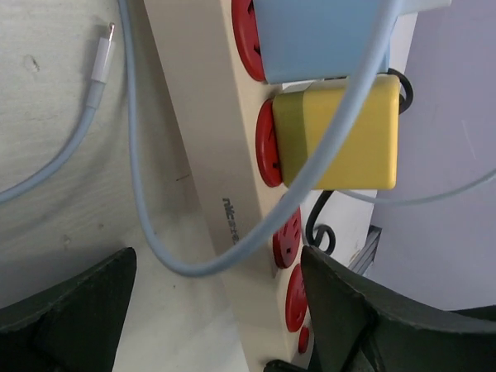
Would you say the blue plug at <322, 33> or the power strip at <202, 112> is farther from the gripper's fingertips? the blue plug
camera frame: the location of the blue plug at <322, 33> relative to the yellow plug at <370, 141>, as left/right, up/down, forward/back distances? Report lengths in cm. 2.0 centimetres to the left, 3.2 centimetres up, 1.3 centimetres back
